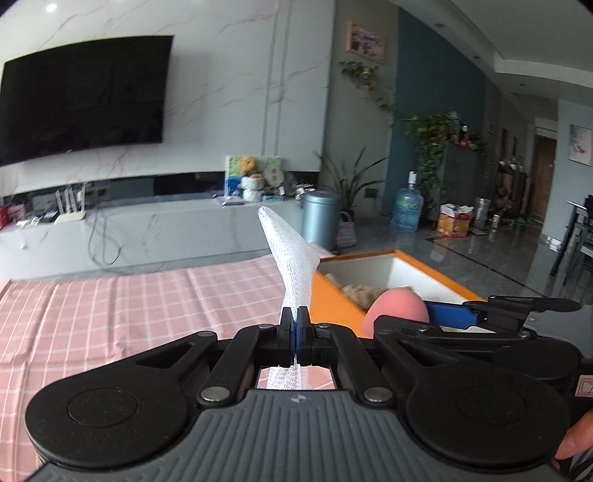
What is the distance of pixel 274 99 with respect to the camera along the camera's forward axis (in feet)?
5.61

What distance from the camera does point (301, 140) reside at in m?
1.93

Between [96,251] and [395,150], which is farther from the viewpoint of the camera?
[395,150]

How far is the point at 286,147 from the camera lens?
189.2 cm

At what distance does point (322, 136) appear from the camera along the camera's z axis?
2.00 meters

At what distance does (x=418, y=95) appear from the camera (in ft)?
7.61

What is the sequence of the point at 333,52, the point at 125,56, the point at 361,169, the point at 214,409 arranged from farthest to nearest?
the point at 361,169, the point at 333,52, the point at 125,56, the point at 214,409

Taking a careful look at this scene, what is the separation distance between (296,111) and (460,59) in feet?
8.56

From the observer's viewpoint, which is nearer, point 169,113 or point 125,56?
point 125,56

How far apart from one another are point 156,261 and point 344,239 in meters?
1.26

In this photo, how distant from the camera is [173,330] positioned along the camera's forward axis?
411mm

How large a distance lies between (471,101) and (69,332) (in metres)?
4.24

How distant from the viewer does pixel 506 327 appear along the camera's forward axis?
0.471 ft

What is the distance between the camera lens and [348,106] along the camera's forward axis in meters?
2.02

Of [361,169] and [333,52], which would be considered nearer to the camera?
[333,52]

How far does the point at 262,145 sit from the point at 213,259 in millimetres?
835

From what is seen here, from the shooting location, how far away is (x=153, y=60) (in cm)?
114.8

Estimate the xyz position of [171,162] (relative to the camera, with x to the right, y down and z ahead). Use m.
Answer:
(-0.792, -0.534, 1.542)

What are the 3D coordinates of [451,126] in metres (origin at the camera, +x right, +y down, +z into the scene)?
(1.638, -1.289, 2.411)

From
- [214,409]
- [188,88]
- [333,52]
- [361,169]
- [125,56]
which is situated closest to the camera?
[214,409]

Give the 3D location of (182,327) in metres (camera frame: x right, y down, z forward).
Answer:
(-0.194, 0.135, 0.422)

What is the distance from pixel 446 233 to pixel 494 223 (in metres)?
1.46

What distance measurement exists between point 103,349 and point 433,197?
2.89 meters
